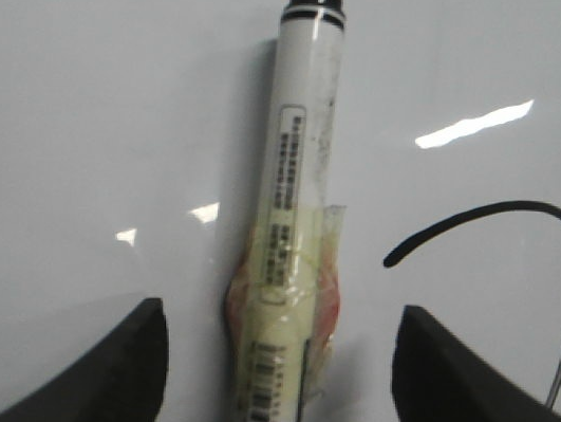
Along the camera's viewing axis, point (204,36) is 0.12m out.
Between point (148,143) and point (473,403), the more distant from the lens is point (148,143).
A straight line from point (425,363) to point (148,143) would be 0.08m long.
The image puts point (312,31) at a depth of 0.11m.
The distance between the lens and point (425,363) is 0.11m.
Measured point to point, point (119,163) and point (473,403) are 0.09m apart.
